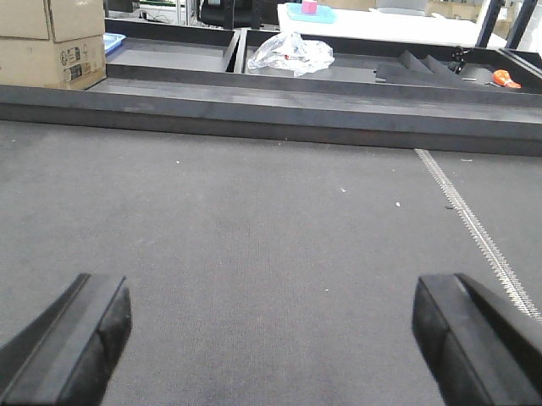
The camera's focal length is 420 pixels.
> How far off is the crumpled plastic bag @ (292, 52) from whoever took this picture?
Depth: 163.7cm.
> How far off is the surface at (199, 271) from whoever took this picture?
Depth: 55.6cm.
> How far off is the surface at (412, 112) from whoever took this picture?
Depth: 103.9cm.
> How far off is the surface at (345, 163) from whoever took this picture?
Depth: 83.8cm.
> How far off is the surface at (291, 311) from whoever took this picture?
Depth: 51.4cm.
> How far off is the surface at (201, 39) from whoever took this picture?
Depth: 183.0cm.
